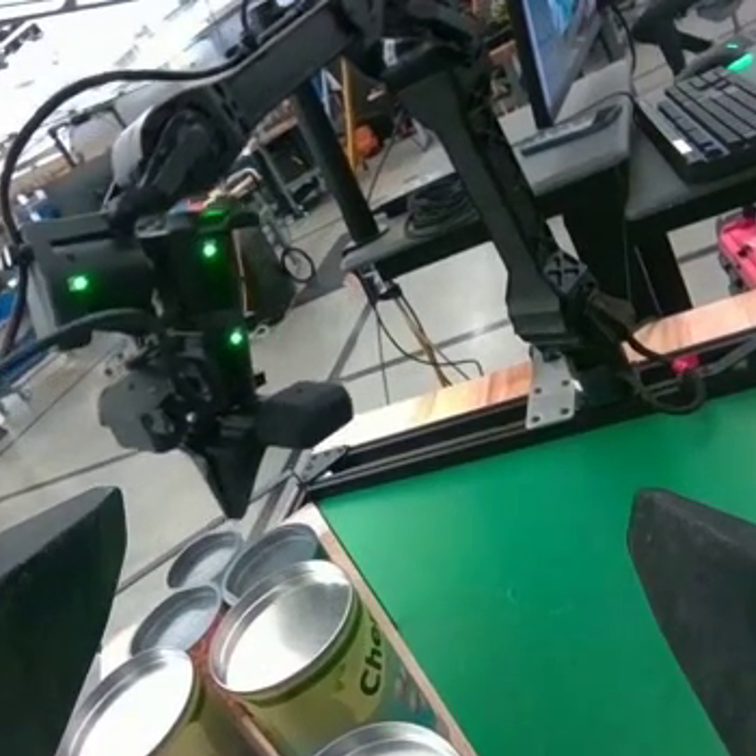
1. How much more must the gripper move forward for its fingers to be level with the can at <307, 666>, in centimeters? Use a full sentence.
Along the tool axis, the can at <307, 666> sits beyond the tool tip by 11.2 cm.
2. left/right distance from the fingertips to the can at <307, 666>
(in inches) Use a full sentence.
Lining my fingers up with the can at <307, 666> takes a sideways move of 0.6 in to the left.
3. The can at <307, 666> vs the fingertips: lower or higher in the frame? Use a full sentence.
The can at <307, 666> is lower in the frame.
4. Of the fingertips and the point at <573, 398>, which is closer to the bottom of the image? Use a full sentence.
The fingertips are closer to the bottom edge than the point at <573, 398>.
